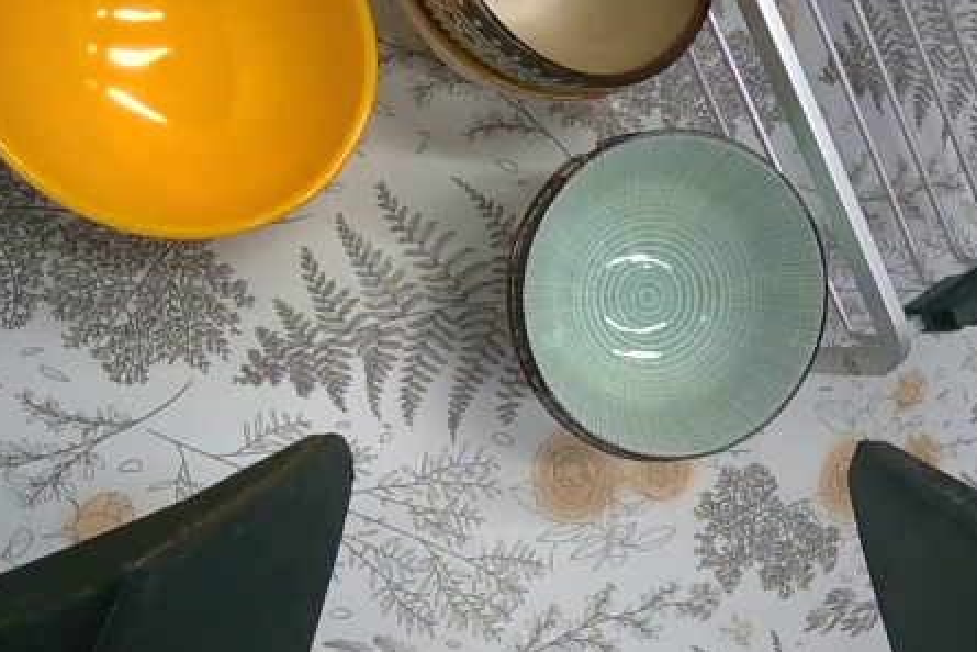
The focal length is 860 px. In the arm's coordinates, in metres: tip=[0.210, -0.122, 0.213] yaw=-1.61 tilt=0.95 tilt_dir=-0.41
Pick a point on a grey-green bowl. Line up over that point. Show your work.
Grey-green bowl: at (670, 304)
Going straight down, the gripper lands at: (373, 396)
Offset right in the image ≈ 0.099 m
Offset up in the image ≈ 0.034 m
Image right, in the arm's axes = (cos(yaw), sin(yaw)) = (cos(-1.61), sin(-1.61)) = (-0.039, -0.999)
Image up, in the arm's axes = (-sin(yaw), cos(yaw)) = (0.999, -0.039)
Move = offset right · image right + offset up · image up = 0.099 · (-0.039, -0.999) + 0.034 · (0.999, -0.039) = (0.030, -0.100) m
Target = tip + move = (0.210, -0.122) + (0.030, -0.100) = (0.240, -0.222) m
Distance to move = √(0.030² + (-0.100)²) = 0.104 m
Lined up already (within 0.02 m)? 0.104 ≥ 0.02, so no
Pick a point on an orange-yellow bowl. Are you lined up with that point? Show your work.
Orange-yellow bowl: at (156, 29)
Going straight down, the gripper lands at: (373, 396)
Offset right in the image ≈ -0.073 m
Offset up in the image ≈ 0.117 m
Image right, in the arm's axes = (cos(yaw), sin(yaw)) = (cos(-1.61), sin(-1.61)) = (-0.039, -0.999)
Image up, in the arm's axes = (-sin(yaw), cos(yaw)) = (0.999, -0.039)
Move = offset right · image right + offset up · image up = -0.073 · (-0.039, -0.999) + 0.117 · (0.999, -0.039) = (0.120, 0.068) m
Target = tip + move = (0.210, -0.122) + (0.120, 0.068) = (0.330, -0.054) m
Distance to move = √(0.120² + 0.068²) = 0.138 m
Lined up (within 0.02 m)? 0.138 ≥ 0.02, so no
